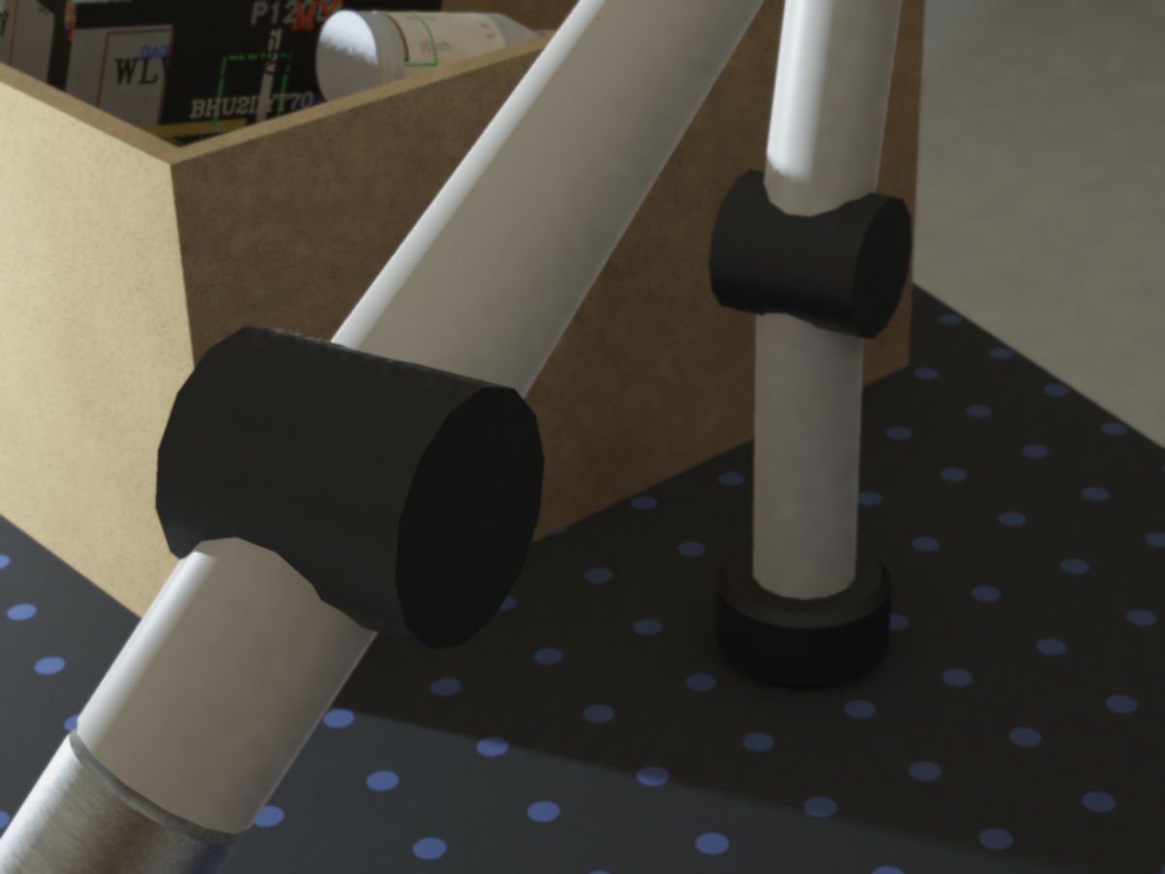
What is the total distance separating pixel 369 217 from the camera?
885mm

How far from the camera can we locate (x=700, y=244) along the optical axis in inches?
40.01

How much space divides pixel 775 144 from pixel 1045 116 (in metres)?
2.79

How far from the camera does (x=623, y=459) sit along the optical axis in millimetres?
1032

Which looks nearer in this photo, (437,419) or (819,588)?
(437,419)

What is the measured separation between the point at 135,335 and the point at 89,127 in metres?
0.08

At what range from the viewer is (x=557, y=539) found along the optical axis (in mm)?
1012

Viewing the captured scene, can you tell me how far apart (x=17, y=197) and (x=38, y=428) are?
0.11 m

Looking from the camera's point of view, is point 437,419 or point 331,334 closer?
point 437,419

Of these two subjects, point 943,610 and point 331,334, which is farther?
point 943,610

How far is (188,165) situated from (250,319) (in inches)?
2.72

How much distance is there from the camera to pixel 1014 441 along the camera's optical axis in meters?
1.08

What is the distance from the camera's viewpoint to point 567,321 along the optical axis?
1.691 feet

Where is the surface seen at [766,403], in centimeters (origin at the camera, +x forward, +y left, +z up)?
(86.9, -6.9, 1.3)

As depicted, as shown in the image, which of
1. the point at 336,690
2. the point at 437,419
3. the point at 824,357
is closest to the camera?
the point at 437,419

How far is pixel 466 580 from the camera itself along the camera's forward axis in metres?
0.45

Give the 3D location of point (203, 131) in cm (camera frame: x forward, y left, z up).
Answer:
(113.3, 18.4, 14.9)

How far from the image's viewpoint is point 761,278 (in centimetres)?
83.7

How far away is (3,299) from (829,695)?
14.77 inches

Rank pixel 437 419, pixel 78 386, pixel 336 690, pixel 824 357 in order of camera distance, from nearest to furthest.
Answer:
pixel 437 419, pixel 336 690, pixel 824 357, pixel 78 386

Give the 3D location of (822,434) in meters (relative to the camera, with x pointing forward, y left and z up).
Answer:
(0.867, -0.089, 0.001)

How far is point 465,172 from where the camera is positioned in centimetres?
52.2

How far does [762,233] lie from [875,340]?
11.88 inches
